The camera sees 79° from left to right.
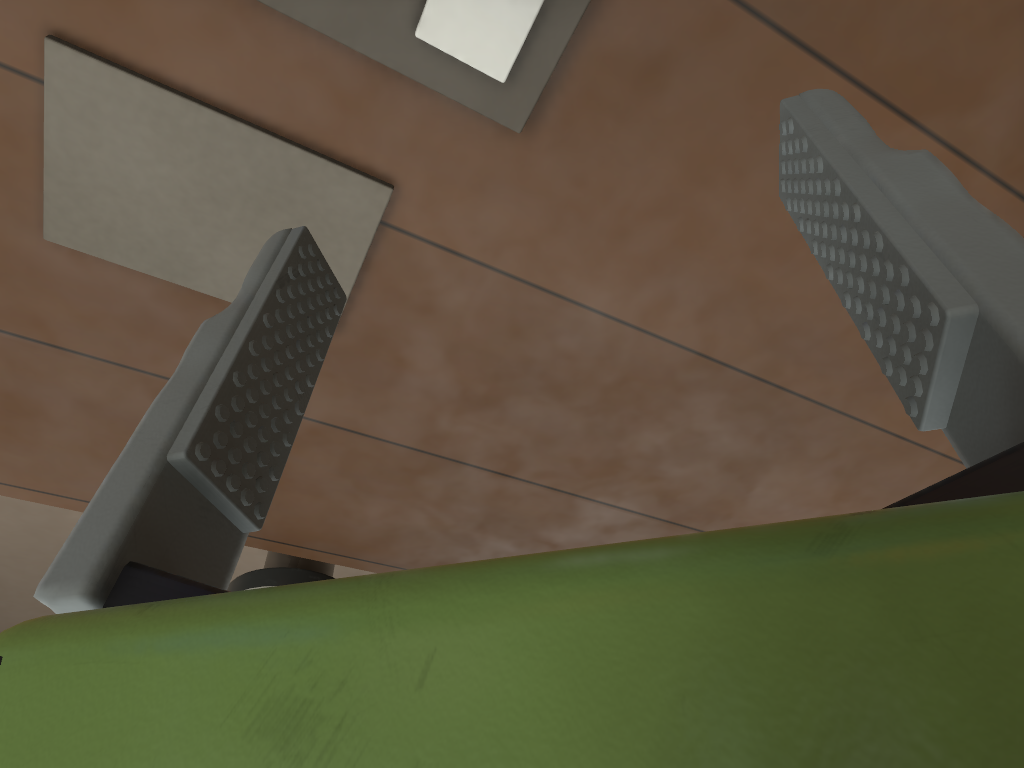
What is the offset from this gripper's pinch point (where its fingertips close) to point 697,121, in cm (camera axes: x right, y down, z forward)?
(6.9, -6.7, 10.8)

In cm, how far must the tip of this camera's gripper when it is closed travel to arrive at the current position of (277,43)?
14.8

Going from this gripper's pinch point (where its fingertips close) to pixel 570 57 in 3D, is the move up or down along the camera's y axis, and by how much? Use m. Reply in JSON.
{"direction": "up", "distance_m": 0.082}

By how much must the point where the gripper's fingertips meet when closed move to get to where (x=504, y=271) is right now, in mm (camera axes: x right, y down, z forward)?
(-9, -15, 155)

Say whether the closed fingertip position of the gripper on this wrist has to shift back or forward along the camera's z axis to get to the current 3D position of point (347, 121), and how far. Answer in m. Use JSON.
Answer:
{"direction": "forward", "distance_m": 0.103}

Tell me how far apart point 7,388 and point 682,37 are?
376 millimetres

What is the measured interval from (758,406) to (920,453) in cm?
13.3

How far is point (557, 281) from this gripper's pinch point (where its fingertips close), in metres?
0.161

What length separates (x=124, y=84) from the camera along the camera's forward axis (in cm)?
22.7

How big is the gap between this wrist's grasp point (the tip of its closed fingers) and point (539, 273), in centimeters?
15.7

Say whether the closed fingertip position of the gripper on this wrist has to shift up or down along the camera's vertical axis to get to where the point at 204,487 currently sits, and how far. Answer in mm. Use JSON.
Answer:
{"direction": "down", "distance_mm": 56}

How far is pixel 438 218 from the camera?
275mm

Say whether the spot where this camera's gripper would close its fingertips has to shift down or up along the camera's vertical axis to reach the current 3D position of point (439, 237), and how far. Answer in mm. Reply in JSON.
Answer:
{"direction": "up", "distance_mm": 27}

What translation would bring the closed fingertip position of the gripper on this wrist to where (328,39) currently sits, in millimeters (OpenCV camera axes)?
(-71, -85, 82)

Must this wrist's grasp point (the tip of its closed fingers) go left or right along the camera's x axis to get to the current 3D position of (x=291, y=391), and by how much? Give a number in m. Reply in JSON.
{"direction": "left", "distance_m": 0.050}

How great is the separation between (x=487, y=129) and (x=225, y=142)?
103 mm

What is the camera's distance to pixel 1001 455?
62 millimetres

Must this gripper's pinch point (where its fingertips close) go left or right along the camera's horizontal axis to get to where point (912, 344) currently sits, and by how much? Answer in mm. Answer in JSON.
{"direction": "right", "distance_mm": 49}

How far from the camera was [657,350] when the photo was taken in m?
0.335

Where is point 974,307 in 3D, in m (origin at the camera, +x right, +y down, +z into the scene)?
(0.054, -0.009, 0.072)
